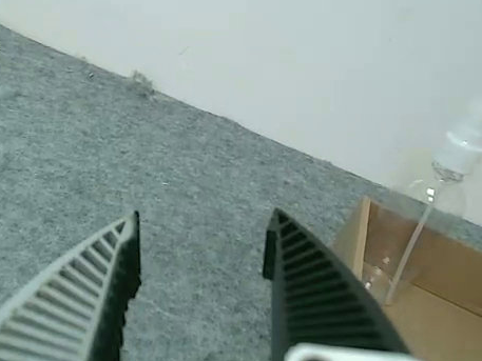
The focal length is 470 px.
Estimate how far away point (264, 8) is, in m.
0.455
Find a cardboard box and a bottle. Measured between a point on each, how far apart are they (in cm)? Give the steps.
Cardboard box: pixel (463, 315), depth: about 34.7 cm
Bottle: pixel (432, 200), depth: about 30.0 cm
Offset in the image plane: about 10.0 cm
Depth offset = 34.7 - 30.0 = 4.7 cm
Total distance = sqrt(offset in the image plane^2 + depth offset^2) = sqrt(10.0^2 + 4.7^2) = 11.0 cm
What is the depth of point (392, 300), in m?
0.341
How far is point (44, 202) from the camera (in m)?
0.337
